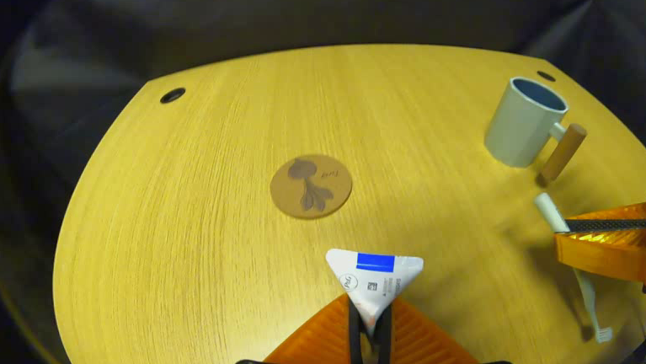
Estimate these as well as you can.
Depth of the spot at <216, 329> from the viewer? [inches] About 6.9in from the camera.
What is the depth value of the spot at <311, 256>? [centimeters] The camera is 21.8cm from the spot at <311, 256>.
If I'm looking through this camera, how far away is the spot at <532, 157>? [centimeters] It's 24.5cm away.
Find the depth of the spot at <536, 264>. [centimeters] Roughly 17.9cm.
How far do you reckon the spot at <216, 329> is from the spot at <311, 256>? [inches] Roughly 4.3in in a straight line.
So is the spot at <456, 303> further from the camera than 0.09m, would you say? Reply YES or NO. YES
